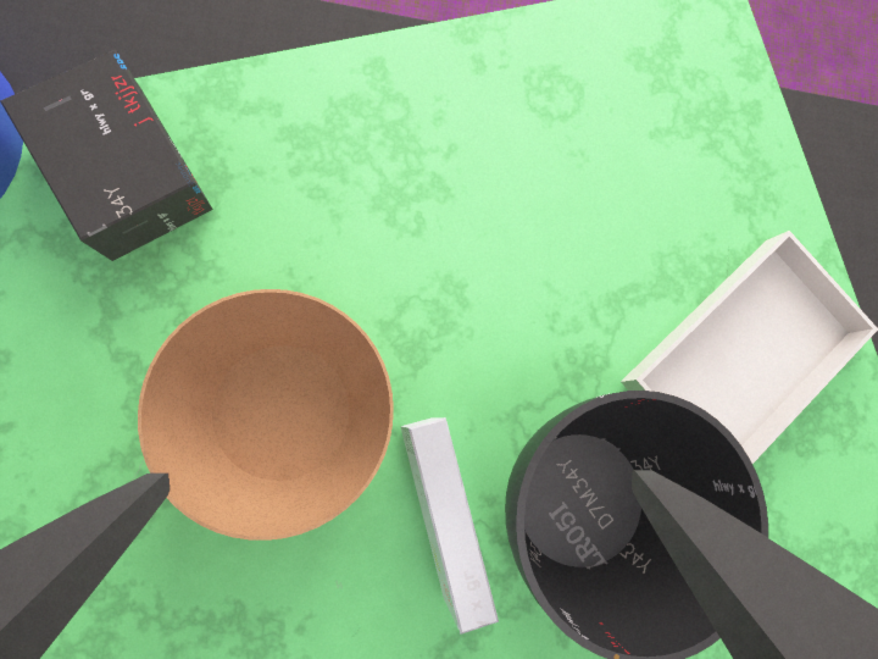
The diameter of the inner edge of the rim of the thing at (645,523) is 8.4 cm.
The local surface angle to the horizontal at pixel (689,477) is 76°.
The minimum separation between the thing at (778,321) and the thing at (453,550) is 8.8 cm.
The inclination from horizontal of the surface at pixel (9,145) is 90°.
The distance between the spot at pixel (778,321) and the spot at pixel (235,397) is 25.1 cm.
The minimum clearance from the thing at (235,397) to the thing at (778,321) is 10.9 cm.
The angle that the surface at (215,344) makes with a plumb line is 28°.
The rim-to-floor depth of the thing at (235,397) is 3.6 cm.
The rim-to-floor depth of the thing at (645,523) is 6.2 cm.
